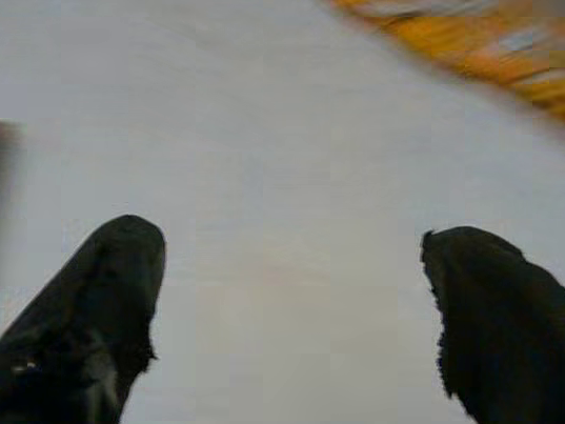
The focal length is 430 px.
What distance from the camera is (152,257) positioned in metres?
0.09

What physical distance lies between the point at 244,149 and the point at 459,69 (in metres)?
0.44

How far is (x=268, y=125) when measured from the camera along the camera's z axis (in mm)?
453

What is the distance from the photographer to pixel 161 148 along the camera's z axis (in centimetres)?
38.1

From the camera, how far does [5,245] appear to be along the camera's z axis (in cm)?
26.5

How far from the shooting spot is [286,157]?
416 millimetres

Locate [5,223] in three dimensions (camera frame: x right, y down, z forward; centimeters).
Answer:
(-18.5, 0.8, 27.6)

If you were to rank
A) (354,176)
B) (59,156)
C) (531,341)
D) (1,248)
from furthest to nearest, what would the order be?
(354,176)
(59,156)
(1,248)
(531,341)

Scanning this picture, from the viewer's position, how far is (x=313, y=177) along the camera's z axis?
1.311ft

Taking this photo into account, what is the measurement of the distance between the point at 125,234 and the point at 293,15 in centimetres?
80.5

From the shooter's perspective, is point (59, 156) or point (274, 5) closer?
point (59, 156)

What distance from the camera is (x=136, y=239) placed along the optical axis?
88 mm

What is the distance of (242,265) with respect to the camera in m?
0.30

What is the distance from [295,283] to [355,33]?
61.9 centimetres

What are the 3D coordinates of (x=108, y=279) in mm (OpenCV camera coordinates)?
(-31, 12, 75)

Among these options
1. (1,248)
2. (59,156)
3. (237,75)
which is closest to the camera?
(1,248)

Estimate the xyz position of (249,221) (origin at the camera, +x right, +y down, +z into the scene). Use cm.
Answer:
(-2.6, 0.7, 33.6)

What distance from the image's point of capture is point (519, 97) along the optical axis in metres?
0.62

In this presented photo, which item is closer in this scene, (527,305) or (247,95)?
(527,305)

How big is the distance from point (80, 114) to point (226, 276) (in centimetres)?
22.9

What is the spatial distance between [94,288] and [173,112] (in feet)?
1.27

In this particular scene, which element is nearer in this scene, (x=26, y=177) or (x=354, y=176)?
(x=26, y=177)

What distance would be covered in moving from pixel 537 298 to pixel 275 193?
11.96 inches
